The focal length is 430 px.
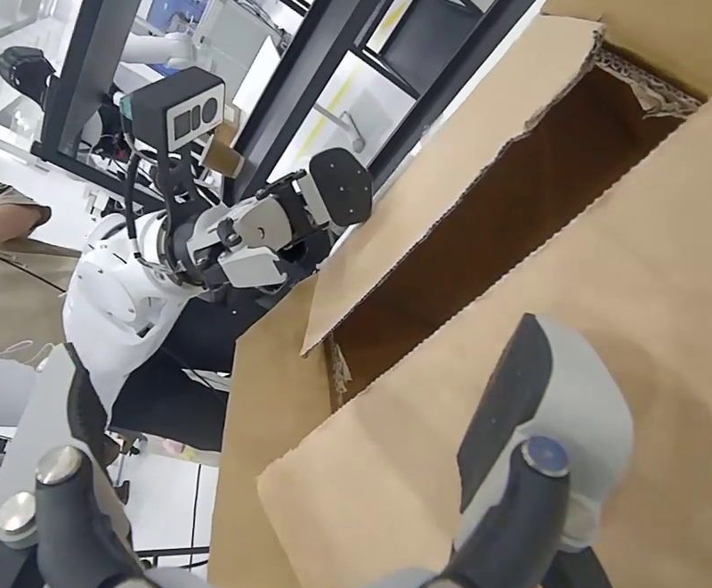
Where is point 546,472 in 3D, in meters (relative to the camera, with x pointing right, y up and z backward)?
(0.032, -0.031, -0.076)

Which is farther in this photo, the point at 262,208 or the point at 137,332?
the point at 137,332

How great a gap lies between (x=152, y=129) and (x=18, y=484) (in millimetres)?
246

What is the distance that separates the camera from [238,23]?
2764 mm

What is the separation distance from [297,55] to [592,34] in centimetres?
73.1

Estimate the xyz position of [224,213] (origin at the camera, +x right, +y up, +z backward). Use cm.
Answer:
(-10.1, 5.8, -32.5)

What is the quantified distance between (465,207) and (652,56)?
16.2 centimetres

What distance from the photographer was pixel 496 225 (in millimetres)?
358

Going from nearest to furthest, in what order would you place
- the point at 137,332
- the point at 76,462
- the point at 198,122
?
the point at 76,462
the point at 198,122
the point at 137,332

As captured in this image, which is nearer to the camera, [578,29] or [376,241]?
[578,29]

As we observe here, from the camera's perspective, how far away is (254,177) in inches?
29.74

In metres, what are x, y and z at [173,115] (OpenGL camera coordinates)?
(-0.116, 0.111, -0.263)

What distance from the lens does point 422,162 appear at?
0.308 m

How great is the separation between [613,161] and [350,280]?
0.215 m

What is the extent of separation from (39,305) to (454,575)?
34.40 inches

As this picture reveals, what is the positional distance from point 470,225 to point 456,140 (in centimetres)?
9.0

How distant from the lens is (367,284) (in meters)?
0.283

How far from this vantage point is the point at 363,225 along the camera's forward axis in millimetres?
344

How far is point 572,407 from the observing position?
83 mm

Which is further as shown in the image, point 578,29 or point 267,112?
point 267,112

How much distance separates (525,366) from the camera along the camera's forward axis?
0.305 ft

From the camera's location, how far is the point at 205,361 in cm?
84.9

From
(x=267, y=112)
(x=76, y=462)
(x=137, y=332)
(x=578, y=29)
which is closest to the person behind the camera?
(x=76, y=462)
